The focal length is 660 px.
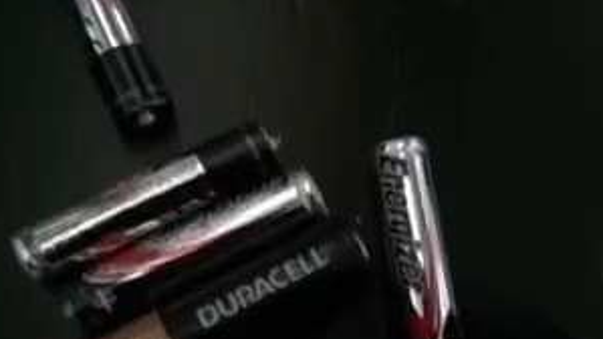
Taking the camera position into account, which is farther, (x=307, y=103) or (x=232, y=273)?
(x=307, y=103)

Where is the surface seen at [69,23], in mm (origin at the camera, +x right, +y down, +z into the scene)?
(-41, -26, 123)

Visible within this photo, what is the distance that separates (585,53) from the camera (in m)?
0.130

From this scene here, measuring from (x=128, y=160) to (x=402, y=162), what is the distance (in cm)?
4.7

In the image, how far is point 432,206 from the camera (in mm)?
111

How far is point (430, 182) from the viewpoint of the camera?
11.3 cm

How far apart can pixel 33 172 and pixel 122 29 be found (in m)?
0.028

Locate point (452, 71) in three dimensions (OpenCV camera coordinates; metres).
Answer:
(0.029, -0.019, 0.126)

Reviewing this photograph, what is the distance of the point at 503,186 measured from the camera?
0.121 meters

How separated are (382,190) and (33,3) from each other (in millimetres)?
70

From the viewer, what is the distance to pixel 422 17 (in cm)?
12.9

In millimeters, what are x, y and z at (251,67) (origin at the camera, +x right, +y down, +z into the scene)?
(-9, -18, 123)

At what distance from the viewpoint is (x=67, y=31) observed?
0.122 metres

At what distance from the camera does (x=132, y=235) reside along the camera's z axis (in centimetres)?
10.6

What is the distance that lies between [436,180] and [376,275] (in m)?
0.021

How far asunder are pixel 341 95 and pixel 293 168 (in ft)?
0.055

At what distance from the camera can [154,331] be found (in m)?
0.098

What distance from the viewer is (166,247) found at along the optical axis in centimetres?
10.5

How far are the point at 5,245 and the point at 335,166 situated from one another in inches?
2.22

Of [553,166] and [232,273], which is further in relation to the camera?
[553,166]
